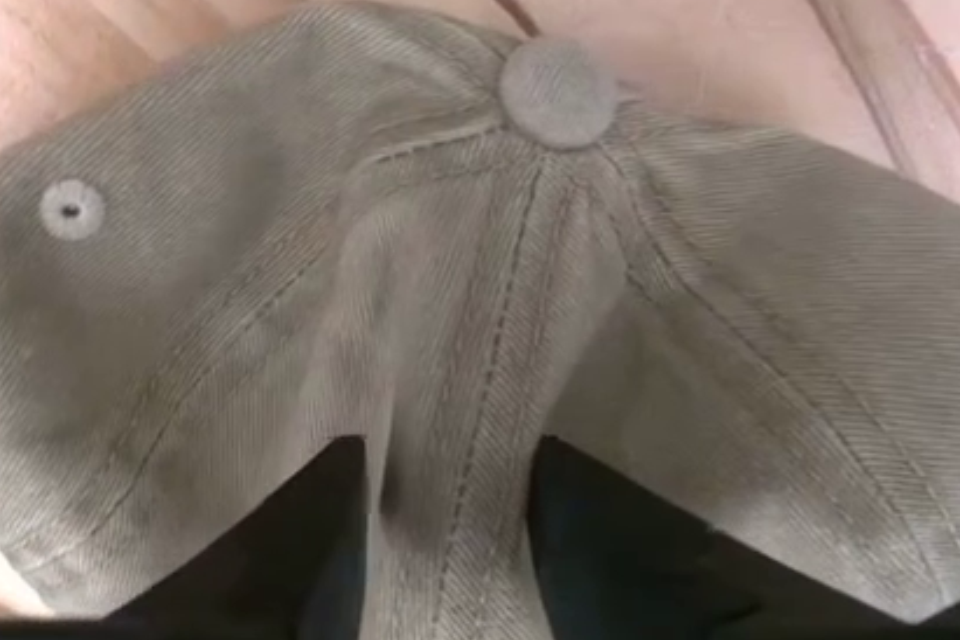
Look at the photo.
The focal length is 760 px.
**Question:** Distance, the tan hat at (372, 234) to the top button at (559, 99)? Round it.
**Answer:** 3 centimetres

**Question:** Quick check: the top button wider than 4 centimetres?
**Answer:** no

